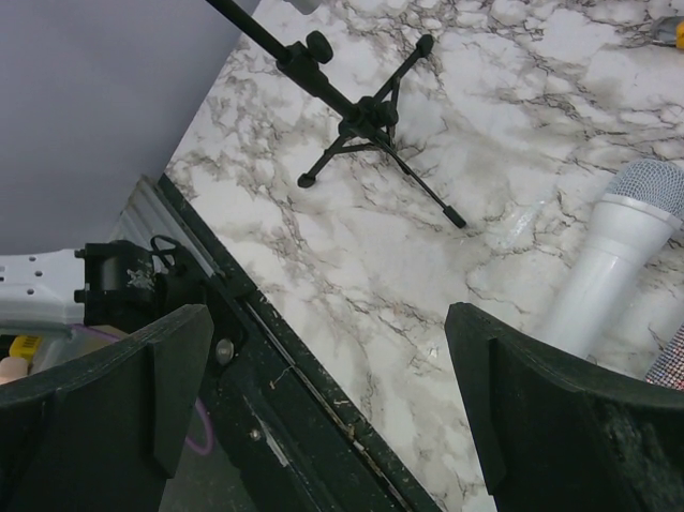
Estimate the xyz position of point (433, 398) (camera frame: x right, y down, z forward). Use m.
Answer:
(0.074, 0.116, 0.340)

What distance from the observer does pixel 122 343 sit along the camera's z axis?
0.341 feet

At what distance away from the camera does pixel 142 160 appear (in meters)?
0.688

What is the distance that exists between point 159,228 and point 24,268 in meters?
0.261

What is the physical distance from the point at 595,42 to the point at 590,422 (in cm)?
36.2

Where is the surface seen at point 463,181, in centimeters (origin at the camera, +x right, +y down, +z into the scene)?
(10.6, -6.5, 36.5)

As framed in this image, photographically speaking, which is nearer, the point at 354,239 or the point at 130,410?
the point at 130,410

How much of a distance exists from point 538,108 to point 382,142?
0.430 feet

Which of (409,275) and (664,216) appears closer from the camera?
(664,216)

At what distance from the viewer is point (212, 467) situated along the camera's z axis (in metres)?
0.464

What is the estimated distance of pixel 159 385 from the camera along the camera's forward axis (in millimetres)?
107

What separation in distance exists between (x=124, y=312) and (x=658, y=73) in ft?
1.622

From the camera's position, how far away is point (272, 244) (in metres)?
0.487

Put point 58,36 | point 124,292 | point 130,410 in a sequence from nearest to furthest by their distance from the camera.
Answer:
1. point 130,410
2. point 124,292
3. point 58,36

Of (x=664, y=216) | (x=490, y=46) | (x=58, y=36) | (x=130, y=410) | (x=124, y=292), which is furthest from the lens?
(x=58, y=36)

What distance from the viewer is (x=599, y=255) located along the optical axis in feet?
0.851

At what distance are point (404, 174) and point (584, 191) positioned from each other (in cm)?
15.6

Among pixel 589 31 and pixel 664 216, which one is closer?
pixel 664 216

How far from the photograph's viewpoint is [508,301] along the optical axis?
12.67 inches

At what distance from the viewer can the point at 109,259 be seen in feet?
1.381

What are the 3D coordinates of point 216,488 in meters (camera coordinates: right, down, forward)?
(-0.138, 0.255, 0.455)

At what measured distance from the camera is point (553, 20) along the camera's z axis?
0.348m

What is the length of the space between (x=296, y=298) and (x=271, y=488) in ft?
0.622
